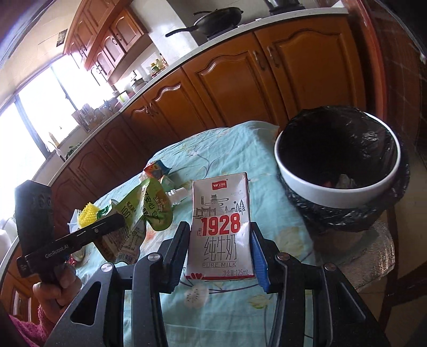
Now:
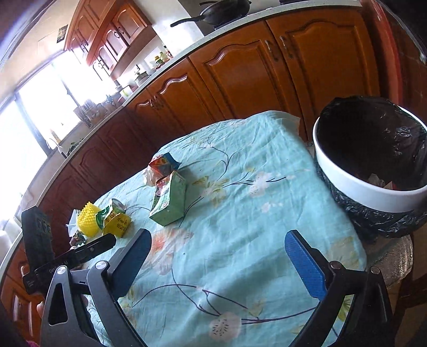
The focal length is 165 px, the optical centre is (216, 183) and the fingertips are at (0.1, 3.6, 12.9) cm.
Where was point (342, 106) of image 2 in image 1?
[309, 116]
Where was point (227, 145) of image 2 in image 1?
[210, 153]
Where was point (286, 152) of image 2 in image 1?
[255, 159]
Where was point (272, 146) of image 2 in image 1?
[245, 154]
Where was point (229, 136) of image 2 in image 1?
[212, 145]
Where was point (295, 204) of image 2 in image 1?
[255, 201]
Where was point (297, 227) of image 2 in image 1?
[255, 218]
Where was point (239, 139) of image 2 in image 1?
[220, 148]
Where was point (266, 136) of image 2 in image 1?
[242, 145]
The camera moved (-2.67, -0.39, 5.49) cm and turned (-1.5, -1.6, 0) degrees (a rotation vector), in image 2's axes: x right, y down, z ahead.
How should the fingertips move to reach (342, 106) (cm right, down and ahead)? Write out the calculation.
Same point in image 1: (309, 116)
Lens distortion: too large to triangulate
Estimated depth ≈ 18.1 cm
Right of the camera ≈ 19.9 cm
Down from the camera ≈ -12.2 cm
From the fingertips = (right, down, depth) - fingertips = (19.9, -12.2, 18.1) - (0.1, 3.6, 12.9) = (19.8, -15.8, 5.2) cm
Would the fingertips close on that exact spot? no
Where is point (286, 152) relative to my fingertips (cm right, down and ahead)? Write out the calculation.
Same point in image 1: (255, 159)
Lens distortion: too large to triangulate
Estimated depth ≈ 22.3 cm
Right of the camera ≈ 10.2 cm
Down from the camera ≈ -4.5 cm
From the fingertips = (right, down, depth) - fingertips = (10.2, -4.5, 22.3) - (0.1, 3.6, 12.9) = (10.1, -8.1, 9.4) cm
Would the fingertips close on that exact spot? no
